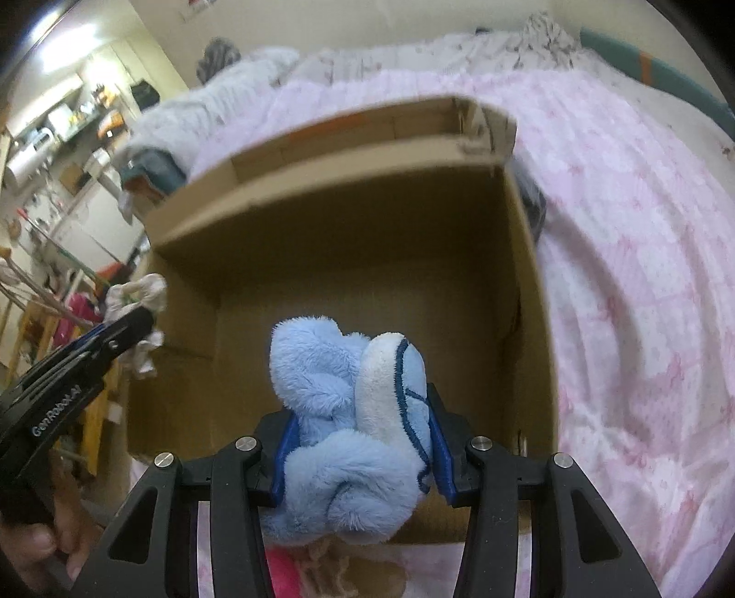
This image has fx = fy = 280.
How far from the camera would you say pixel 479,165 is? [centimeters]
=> roughly 12.8 centimeters
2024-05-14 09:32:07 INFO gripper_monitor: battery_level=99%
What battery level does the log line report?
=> 99%
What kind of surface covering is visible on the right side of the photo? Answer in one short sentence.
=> It is a pale pink and white patterned cloth, like a bedsheet.
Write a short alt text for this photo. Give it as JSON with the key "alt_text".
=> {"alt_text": "A black gripper holds a fluffy light-blue plush item near an open cardboard box on a pink and white cloth."}
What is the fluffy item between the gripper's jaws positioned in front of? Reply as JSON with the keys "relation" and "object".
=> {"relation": "in front of", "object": "open cardboard box"}
